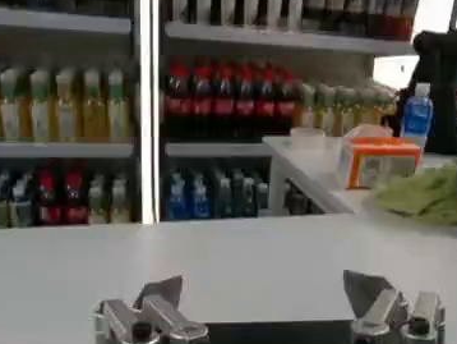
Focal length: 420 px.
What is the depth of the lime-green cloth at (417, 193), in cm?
73.3
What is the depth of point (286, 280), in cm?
50.2
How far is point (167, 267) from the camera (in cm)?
50.4
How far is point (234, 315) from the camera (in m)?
0.429
